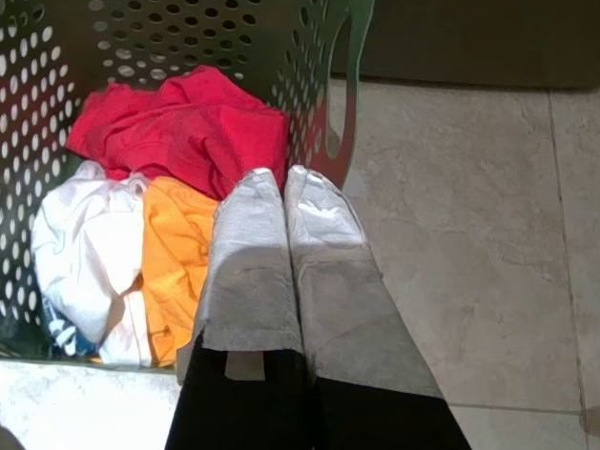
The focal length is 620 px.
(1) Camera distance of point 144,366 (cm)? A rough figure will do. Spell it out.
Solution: Fifty-five centimetres.
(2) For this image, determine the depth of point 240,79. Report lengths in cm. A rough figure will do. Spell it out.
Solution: Sixty-eight centimetres.
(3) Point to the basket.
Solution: 0,152
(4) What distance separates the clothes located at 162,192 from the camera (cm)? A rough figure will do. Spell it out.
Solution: Fifty-four centimetres.
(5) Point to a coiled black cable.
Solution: No coiled black cable in view.
